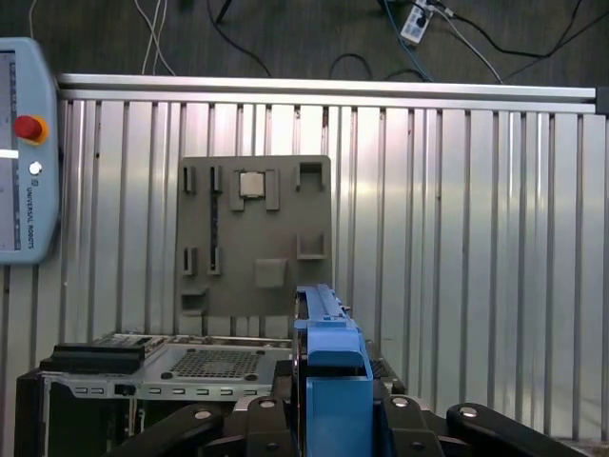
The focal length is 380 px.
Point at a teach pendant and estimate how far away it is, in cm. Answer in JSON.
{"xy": [23, 161], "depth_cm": 48.8}
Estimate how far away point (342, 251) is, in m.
0.53
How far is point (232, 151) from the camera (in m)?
0.53
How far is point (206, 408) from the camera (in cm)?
11.1
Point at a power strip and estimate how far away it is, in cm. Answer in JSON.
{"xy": [417, 21], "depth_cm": 136.0}
